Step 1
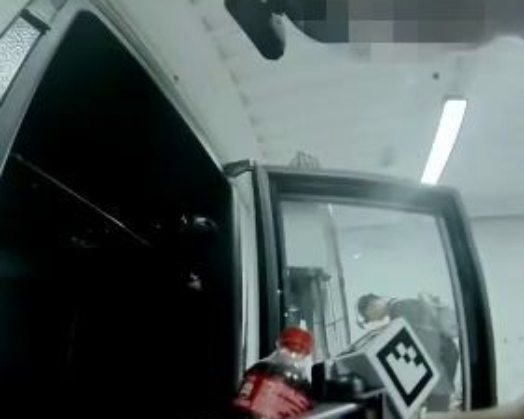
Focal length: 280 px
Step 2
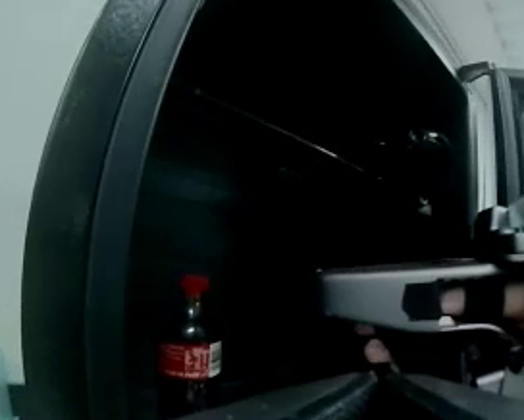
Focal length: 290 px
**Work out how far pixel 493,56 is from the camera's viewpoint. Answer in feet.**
6.2

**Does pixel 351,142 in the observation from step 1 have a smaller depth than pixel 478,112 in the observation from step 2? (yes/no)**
no

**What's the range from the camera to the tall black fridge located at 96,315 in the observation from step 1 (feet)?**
1.3

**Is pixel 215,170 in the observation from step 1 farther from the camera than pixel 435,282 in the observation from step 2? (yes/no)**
yes

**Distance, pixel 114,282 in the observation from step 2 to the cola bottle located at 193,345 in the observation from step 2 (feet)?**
0.6

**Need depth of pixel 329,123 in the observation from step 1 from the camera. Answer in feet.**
9.4

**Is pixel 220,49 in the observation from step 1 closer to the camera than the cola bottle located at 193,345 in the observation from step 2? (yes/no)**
no

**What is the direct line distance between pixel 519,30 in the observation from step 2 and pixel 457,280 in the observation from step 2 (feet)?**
9.8

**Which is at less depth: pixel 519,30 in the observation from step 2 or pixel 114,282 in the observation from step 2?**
pixel 114,282 in the observation from step 2

